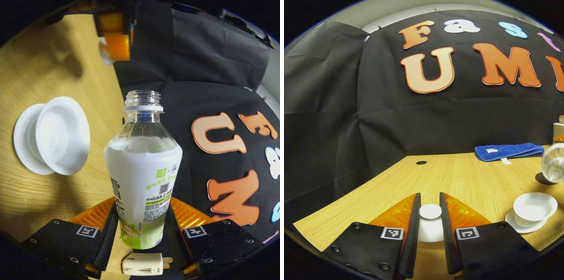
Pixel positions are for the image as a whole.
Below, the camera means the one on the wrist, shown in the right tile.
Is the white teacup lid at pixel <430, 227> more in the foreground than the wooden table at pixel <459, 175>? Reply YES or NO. YES
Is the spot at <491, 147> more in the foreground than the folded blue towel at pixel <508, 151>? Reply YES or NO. NO
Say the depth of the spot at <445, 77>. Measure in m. 0.573
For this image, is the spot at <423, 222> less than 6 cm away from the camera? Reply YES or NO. NO
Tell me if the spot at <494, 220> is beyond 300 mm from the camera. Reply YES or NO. NO
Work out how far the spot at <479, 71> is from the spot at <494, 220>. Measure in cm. 69.0
